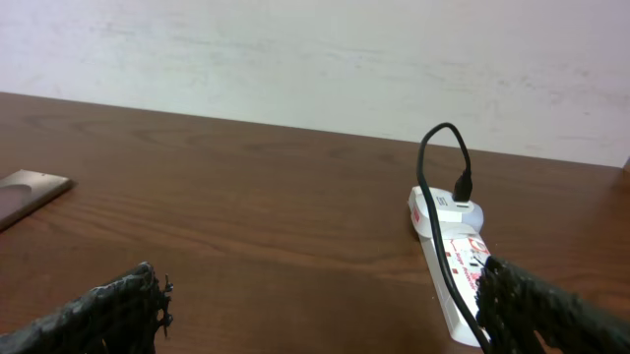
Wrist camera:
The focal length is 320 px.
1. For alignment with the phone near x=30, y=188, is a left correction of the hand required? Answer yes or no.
Yes
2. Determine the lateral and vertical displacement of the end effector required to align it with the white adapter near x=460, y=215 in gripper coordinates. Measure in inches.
Right by 6.0 inches; down by 4.1 inches
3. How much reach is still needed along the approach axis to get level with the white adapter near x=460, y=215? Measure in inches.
8.4 inches
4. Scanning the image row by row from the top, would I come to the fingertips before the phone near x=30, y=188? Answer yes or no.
No
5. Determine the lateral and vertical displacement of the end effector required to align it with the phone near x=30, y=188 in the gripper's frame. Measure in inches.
Left by 13.3 inches; down by 3.9 inches
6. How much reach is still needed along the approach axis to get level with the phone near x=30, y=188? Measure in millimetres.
262 millimetres
